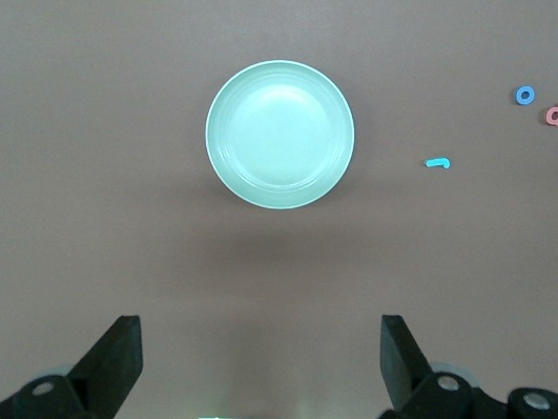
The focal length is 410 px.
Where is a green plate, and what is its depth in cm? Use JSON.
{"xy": [279, 126], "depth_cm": 55.7}
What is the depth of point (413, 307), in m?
0.61
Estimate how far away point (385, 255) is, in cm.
59.7
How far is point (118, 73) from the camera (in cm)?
54.9
